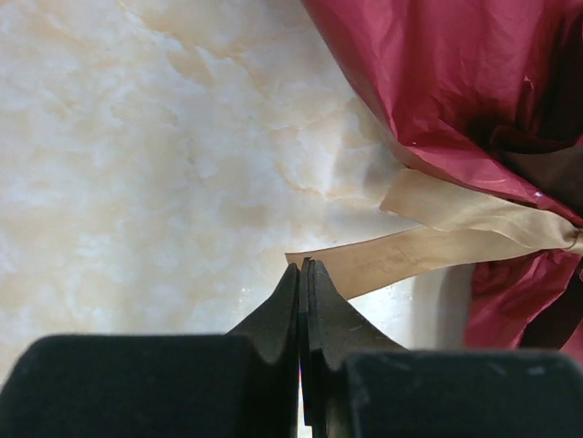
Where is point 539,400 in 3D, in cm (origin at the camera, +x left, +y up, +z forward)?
(-2.0, -1.4, 3.0)

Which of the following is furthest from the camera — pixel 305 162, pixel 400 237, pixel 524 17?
pixel 305 162

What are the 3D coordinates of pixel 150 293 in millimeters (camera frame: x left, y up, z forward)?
(87, -46, 249)

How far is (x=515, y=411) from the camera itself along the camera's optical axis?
1.18 inches

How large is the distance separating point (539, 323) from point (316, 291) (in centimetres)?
18.3

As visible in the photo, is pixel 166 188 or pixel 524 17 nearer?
pixel 524 17

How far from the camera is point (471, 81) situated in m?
0.176

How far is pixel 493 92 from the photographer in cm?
18.1

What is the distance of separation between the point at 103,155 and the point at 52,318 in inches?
4.14

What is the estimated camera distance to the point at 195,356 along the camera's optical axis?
0.110 ft

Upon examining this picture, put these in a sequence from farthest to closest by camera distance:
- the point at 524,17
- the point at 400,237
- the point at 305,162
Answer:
the point at 305,162 → the point at 400,237 → the point at 524,17

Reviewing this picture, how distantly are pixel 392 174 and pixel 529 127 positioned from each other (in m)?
0.081

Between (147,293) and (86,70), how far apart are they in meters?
0.132

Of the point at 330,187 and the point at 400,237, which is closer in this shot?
the point at 400,237

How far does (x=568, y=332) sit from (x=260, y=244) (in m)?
0.183

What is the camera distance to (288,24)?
224 millimetres

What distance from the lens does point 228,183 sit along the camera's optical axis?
0.240 metres

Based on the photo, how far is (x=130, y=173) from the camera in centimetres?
23.2

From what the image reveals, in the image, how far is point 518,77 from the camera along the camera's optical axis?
0.593 feet

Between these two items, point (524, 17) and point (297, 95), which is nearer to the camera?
point (524, 17)

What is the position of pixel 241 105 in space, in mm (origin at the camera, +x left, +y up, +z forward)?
(29, 65, 231)

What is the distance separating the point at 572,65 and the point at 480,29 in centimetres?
6.0

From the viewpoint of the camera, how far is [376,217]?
25.6cm
